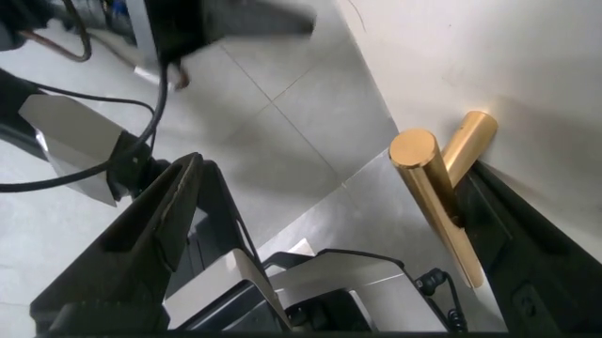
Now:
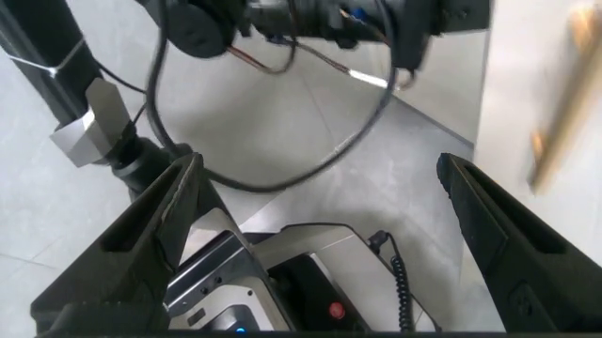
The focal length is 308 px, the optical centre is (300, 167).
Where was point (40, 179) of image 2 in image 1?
[32, 232]
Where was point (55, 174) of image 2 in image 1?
[45, 227]
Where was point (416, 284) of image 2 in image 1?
out of view
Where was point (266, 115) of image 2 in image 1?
[263, 154]
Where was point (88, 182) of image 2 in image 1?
[79, 231]
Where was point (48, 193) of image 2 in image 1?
[42, 243]
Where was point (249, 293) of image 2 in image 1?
out of view
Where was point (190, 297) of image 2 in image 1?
out of view
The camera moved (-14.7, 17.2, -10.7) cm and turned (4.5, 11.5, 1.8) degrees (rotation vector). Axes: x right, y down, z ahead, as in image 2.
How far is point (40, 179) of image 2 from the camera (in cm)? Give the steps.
Match in image 1: (32, 232)
Lens distortion: small
Without the rotation = (32, 232) rotated by (-4.5, -11.5, -1.8) degrees = (-108, 289)
Disparity in x = -108 - 40 = -148 px
Pixels from centre = -108 - 300 = -408 px
Depth = (focal length * move right - pixels from centre * move ahead) / disparity = (308 * (-14.7) - (-408) * (-10.7)) / (-148) = (-4527.6 - 4365.6) / (-148) = -8893.2 / (-148) = 60.1 cm
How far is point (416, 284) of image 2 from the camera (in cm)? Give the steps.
Match in image 1: out of view, so can't triangulate
Estimated depth ~ 73.7 cm
